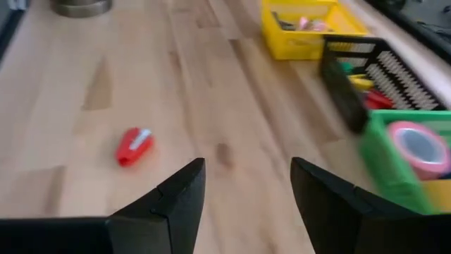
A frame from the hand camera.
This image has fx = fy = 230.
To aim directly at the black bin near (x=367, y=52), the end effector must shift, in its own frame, up.
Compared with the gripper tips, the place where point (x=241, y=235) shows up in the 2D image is lower.
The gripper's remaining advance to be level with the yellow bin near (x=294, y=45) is 0.275 metres.
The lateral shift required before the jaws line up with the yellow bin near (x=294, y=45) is 0.089 metres right.
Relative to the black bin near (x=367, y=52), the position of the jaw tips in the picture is lower.
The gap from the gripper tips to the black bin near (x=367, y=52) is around 0.357 metres.
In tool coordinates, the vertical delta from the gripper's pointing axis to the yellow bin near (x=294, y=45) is 0.051 metres up.
